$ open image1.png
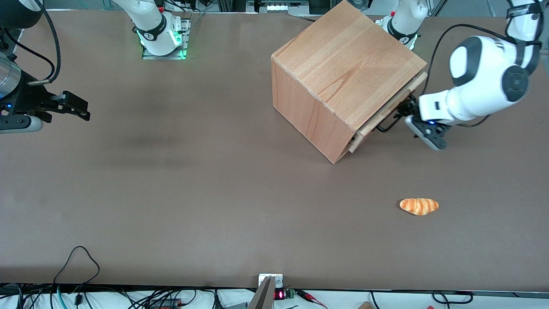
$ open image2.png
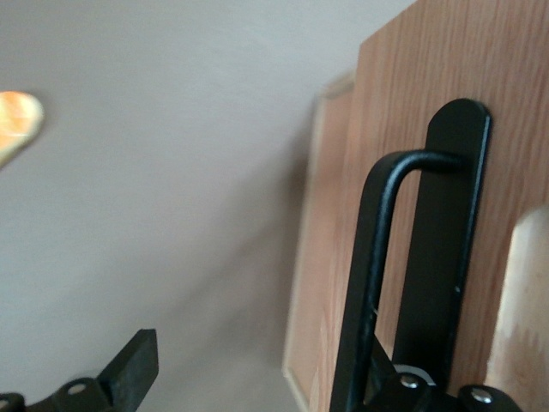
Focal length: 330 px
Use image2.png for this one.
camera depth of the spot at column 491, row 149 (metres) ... 0.121
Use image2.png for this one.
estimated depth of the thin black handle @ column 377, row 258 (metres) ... 0.111
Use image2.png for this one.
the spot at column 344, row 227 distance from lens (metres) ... 0.211
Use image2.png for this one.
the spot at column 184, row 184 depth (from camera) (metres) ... 0.323
